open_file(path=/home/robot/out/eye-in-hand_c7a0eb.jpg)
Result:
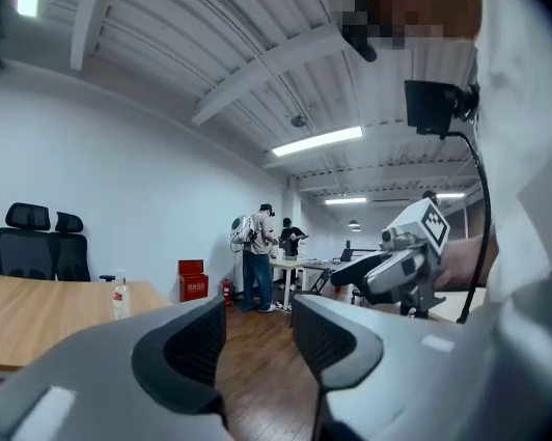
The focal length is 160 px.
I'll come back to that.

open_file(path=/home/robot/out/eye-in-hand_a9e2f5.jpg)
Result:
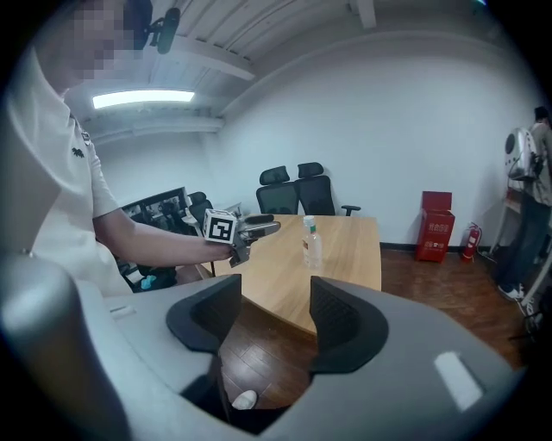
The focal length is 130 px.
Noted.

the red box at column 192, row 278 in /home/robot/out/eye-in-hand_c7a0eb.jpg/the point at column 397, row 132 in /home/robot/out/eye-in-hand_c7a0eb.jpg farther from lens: the point at column 397, row 132 in /home/robot/out/eye-in-hand_c7a0eb.jpg
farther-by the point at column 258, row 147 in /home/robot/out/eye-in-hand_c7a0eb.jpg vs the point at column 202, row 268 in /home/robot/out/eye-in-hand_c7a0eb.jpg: 0.79 meters
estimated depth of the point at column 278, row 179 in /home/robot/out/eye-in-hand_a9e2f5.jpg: 1.04 meters
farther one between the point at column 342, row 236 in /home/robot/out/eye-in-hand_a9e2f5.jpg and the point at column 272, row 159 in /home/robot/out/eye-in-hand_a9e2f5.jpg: the point at column 272, row 159 in /home/robot/out/eye-in-hand_a9e2f5.jpg
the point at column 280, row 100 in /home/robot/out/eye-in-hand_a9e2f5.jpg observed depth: 1.18 meters
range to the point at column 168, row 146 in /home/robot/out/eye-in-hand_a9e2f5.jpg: 1.59 meters
